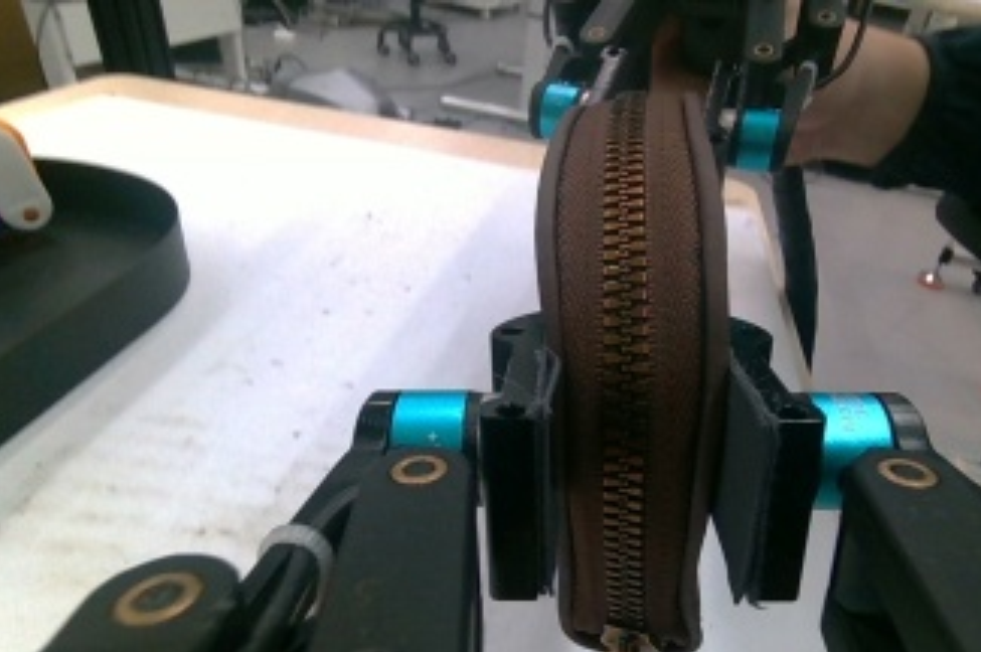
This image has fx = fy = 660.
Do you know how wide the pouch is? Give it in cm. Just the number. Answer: 2.3
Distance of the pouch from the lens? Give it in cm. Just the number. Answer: 8.8
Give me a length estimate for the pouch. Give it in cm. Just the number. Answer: 8.3
